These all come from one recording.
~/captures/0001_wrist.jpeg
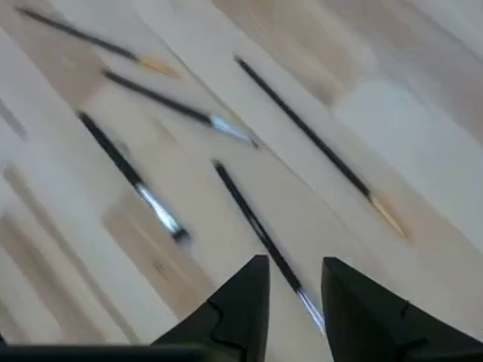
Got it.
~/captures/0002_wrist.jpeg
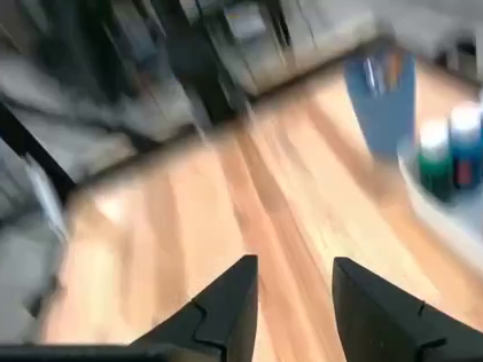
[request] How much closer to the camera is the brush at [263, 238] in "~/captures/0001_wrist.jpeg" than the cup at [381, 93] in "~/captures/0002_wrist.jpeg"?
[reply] 18.3cm
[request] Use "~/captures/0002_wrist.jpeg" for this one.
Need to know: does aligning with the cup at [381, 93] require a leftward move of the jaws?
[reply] nope
